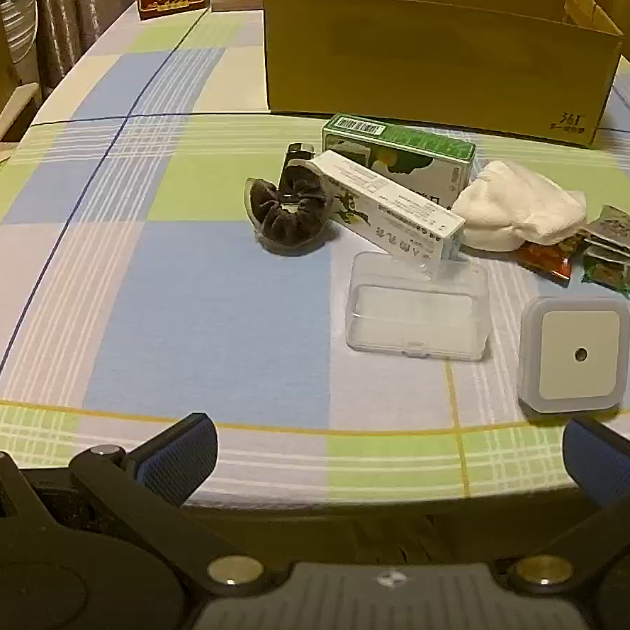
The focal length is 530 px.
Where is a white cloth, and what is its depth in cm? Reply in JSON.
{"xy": [509, 206], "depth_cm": 36.5}
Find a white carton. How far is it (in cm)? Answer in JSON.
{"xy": [375, 206], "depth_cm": 36.8}
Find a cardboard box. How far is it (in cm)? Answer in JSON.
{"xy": [418, 37], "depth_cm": 44.3}
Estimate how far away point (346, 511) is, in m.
0.255
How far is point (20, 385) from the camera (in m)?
0.271
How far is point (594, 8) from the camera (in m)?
0.487
